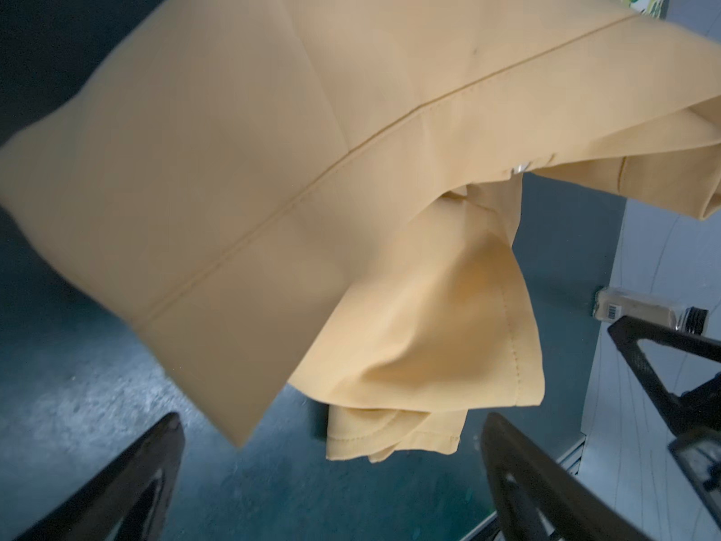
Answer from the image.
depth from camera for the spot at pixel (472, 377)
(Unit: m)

0.189 m

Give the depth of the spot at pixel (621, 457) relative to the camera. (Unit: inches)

22.1 in

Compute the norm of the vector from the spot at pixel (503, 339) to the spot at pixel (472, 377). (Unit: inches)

1.1 in

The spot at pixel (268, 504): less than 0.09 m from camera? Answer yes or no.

No

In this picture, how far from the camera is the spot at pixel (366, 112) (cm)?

11.2 cm

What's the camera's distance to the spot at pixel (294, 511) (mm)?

201 mm

